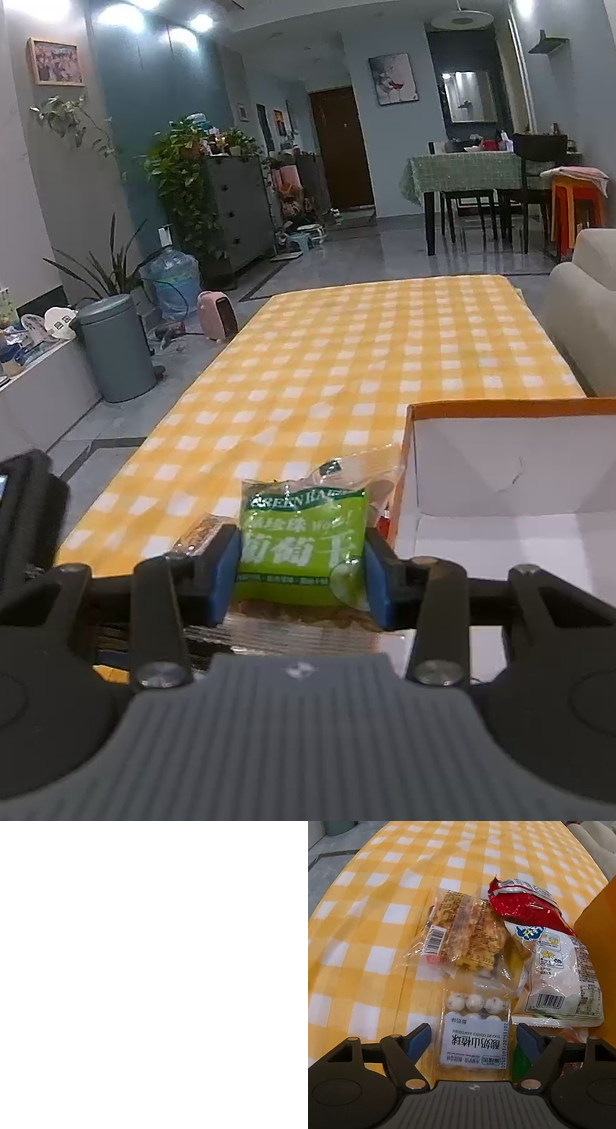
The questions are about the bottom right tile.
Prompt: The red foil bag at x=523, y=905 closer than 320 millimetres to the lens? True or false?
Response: True

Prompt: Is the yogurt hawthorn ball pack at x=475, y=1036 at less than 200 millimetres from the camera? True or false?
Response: True

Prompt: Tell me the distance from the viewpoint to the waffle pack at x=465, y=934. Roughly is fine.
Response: 177 millimetres

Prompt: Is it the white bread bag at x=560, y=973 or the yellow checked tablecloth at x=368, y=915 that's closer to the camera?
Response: The white bread bag

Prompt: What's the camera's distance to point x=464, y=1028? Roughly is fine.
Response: 151 millimetres

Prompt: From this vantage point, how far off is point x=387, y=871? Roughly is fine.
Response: 242 millimetres

